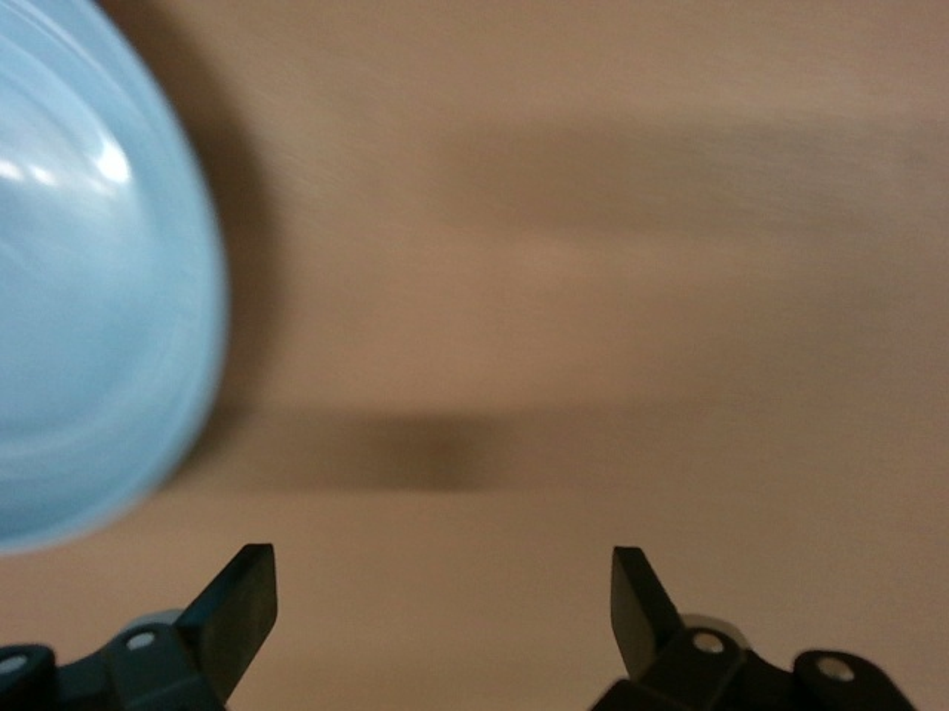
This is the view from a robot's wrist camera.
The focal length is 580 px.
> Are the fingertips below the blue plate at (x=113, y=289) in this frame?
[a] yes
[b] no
[a]
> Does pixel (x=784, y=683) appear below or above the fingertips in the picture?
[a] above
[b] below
[b]
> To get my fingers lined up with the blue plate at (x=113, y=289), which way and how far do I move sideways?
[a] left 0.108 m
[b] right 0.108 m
[a]
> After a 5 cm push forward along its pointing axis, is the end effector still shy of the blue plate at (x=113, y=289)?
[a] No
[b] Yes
[a]
